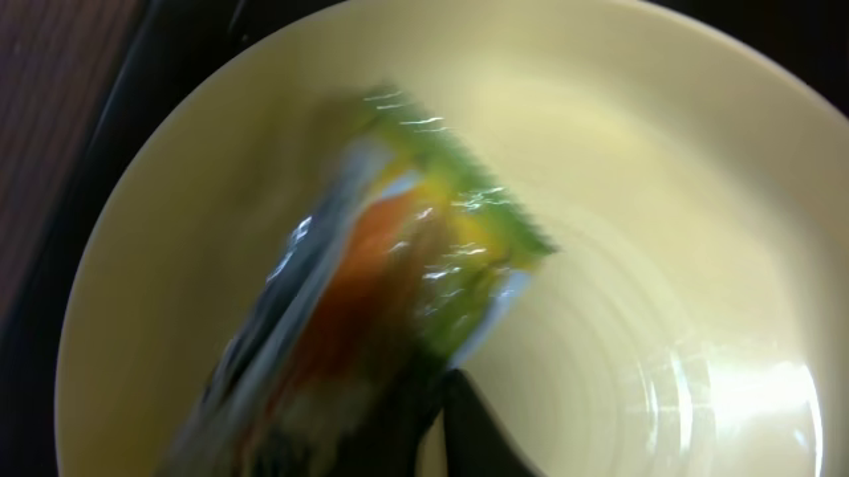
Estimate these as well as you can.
the snack wrapper forward offset from the jaw tips along the approach axis: 17 millimetres
the yellow plate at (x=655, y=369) distance (gripper tips): 54 millimetres
TCP line-up move for the snack wrapper: 1 millimetre to the left, 26 millimetres up
